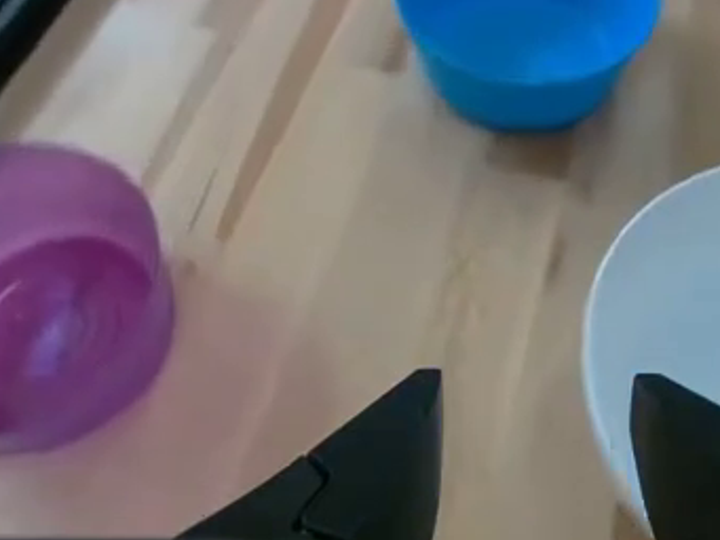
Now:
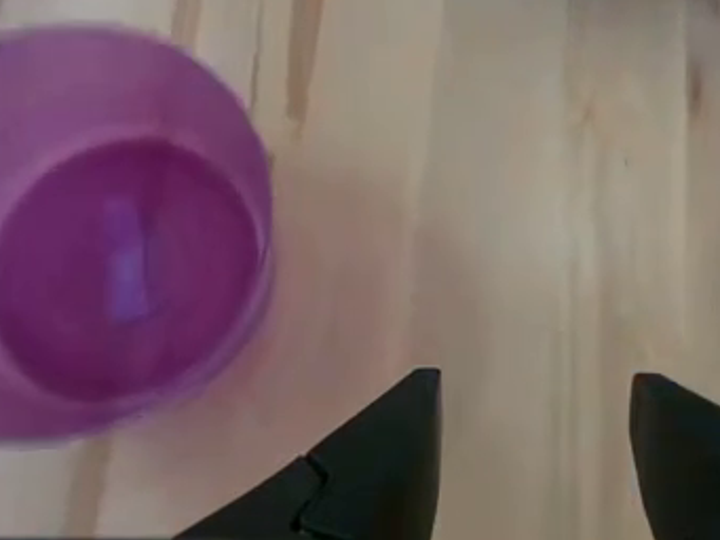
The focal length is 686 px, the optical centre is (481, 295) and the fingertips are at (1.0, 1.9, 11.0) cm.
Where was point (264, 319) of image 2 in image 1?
[148, 391]
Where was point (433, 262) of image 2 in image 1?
[301, 368]
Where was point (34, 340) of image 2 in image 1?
out of view
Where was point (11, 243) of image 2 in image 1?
out of view
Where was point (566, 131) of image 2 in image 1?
[439, 280]
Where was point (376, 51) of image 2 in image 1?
[302, 199]
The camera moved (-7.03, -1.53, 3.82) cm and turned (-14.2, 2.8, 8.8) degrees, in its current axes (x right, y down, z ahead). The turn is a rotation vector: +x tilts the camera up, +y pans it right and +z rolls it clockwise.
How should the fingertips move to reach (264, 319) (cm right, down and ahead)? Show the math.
Match in image 1: (148, 391)
Lens distortion: small
Corrected for the turn = (148, 391) rotated by (14.2, -2.8, -8.8) degrees = (116, 274)
Shift in x = 116 − 264 = -148 px
Pixels from centre = 116 − 481 = -365 px
Depth = (focal length × move right − pixels from centre × move ahead) / shift = (686 × (-7.03) − (-365) × 3.82) / (-148) = (-4822.58 − (-1394.3)) / (-148) = -3428.28 / (-148) = 23.2 cm
Right of the camera = (x − centre x) × depth / focal length = (264 − 481) × 23.2 / 686 = -7.3 cm
Down from the camera = (y − centre y) × depth / focal length = (319 − 295) × 23.2 / 686 = 0.8 cm
Offset = (right, down, depth) − fingertips = (-7.3, 0.8, 23.2) − (1.0, 1.9, 11.0) = (-8.3, -1.1, 12.2) cm
Is that point where the fingertips would close? no
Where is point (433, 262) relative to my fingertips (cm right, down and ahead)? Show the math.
Match in image 1: (301, 368)
Lens distortion: small
Corrected for the turn = (301, 368) rotated by (14.2, -2.8, -8.8) degrees = (265, 227)
Shift in x = 265 − 433 = -168 px
Pixels from centre = 265 − 481 = -216 px
Depth = (focal length × move right − pixels from centre × move ahead) / shift = (686 × (-7.03) − (-216) × 3.82) / (-168) = (-4822.58 − (-825.12)) / (-168) = -3997.46 / (-168) = 23.8 cm
Right of the camera = (x − centre x) × depth / focal length = (433 − 481) × 23.8 / 686 = -1.7 cm
Down from the camera = (y − centre y) × depth / focal length = (262 − 295) × 23.8 / 686 = -1.1 cm
Offset = (right, down, depth) − fingertips = (-1.7, -1.1, 23.8) − (1.0, 1.9, 11.0) = (-2.7, -3.0, 12.8) cm
Is that point where the fingertips would close? no
